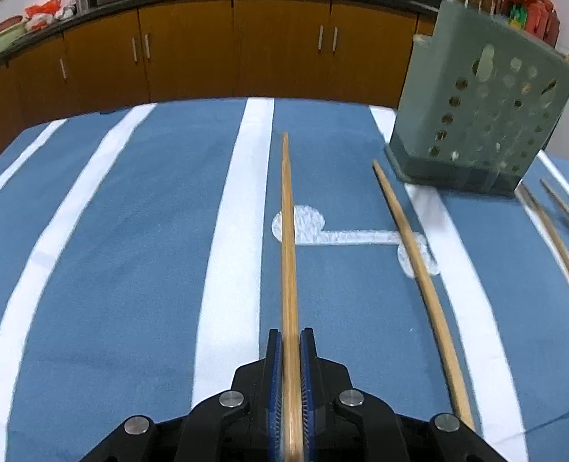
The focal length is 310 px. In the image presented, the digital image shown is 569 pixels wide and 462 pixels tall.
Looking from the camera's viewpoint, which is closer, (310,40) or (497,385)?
(497,385)

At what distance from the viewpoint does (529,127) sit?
6.96 inches

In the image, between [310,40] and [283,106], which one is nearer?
[283,106]

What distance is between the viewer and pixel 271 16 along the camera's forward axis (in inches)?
39.52

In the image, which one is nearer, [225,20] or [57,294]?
[57,294]

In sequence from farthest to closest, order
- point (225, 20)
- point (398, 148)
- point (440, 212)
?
point (225, 20)
point (398, 148)
point (440, 212)

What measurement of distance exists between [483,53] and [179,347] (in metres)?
0.239

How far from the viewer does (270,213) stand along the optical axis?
19.1cm

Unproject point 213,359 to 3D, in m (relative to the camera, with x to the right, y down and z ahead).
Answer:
(-0.032, 0.056, 0.125)

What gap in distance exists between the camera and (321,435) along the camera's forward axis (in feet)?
0.202

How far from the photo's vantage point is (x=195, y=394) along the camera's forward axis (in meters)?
0.113

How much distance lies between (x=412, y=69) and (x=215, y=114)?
0.612ft

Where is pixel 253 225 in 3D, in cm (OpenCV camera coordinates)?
(-1.9, -0.4, 18.3)

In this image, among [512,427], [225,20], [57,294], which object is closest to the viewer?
[512,427]

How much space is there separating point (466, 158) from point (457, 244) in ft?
0.248

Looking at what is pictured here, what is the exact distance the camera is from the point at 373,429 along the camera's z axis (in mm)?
60

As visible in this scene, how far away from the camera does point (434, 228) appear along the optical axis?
19.2cm

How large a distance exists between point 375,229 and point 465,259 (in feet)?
0.210

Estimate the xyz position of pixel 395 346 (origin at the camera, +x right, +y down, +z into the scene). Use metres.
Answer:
(0.053, 0.054, 0.133)

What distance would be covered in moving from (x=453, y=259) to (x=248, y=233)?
0.422ft

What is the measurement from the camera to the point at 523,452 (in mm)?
87

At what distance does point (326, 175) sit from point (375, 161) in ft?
0.154

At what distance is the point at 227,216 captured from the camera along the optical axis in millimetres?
188
